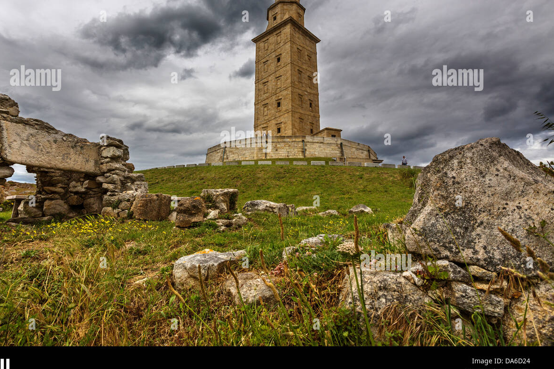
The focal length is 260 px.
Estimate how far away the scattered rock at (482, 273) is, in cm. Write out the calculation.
Edge pixels: (468, 267), (495, 277)
Physical size ~ 27.2 cm
Size in pixels = sqrt((495 - 468)**2 + (277 - 267)**2) = 29 px
Distance = focal length * physical size / size in pixels = 260 * 27.2 / 29 = 243.9 cm
